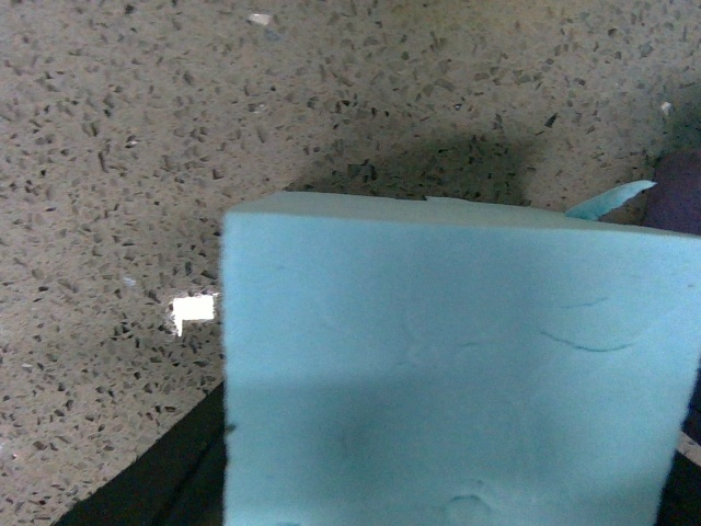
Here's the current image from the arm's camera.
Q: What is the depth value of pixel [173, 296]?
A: 10.8 centimeters
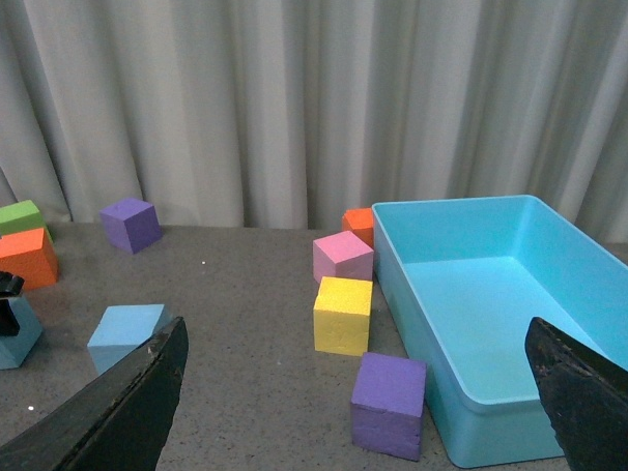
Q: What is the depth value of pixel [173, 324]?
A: 9.4 centimeters
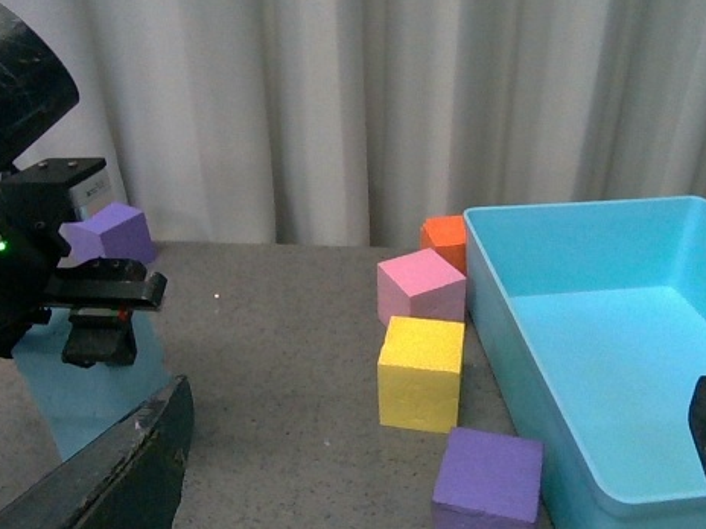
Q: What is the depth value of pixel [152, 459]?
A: 8.5 centimeters
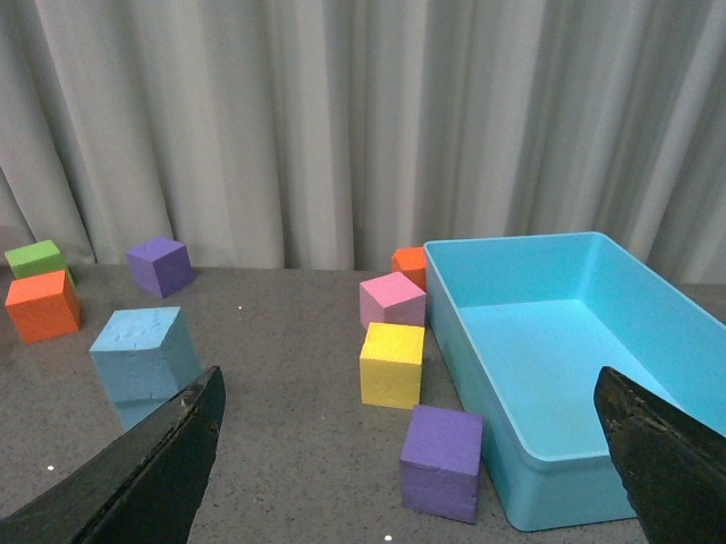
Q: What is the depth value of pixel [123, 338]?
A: 38.1 centimeters
